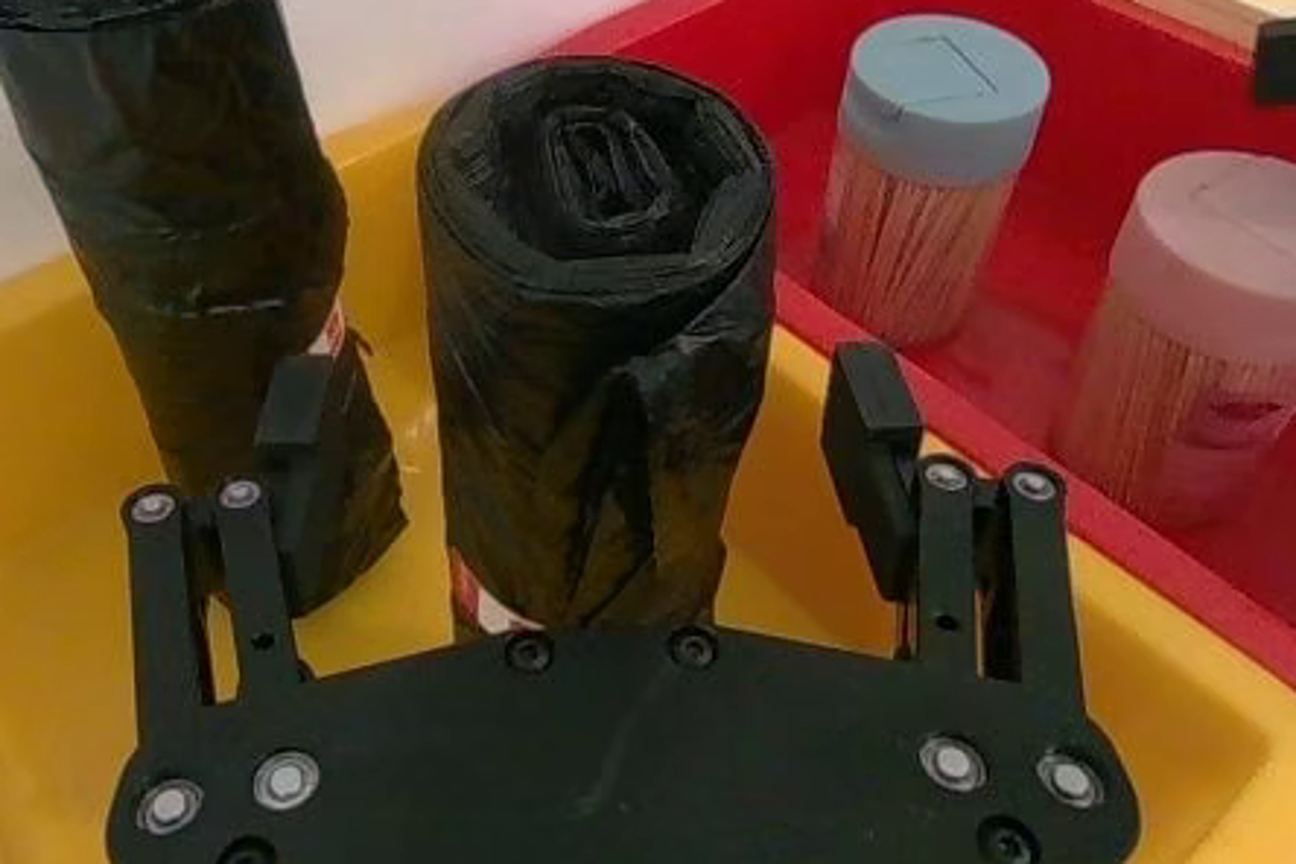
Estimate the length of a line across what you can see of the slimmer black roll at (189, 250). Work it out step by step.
Physical size ≈ 4.8 cm
Opposite edges: (91, 290), (343, 189)
Apparent size = √((343 − 91)² + (290 − 189)²) = 271 px
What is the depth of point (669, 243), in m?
0.129
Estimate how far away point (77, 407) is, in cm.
27.4
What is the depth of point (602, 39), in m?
0.336
